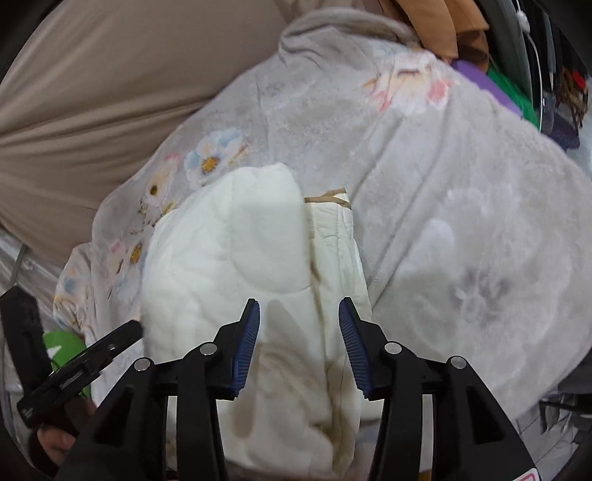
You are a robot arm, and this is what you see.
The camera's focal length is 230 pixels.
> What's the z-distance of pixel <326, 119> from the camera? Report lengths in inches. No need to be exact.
That's 14 inches.
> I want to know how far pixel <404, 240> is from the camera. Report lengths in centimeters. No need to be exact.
It's about 21 centimeters away.
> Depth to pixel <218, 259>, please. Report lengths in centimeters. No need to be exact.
Pixel <218, 259> sits about 16 centimeters away.
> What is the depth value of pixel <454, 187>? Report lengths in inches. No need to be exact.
Close to 8 inches.
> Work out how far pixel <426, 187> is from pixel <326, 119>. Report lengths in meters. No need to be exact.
Roughly 0.22 meters in a straight line.
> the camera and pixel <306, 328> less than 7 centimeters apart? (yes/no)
no
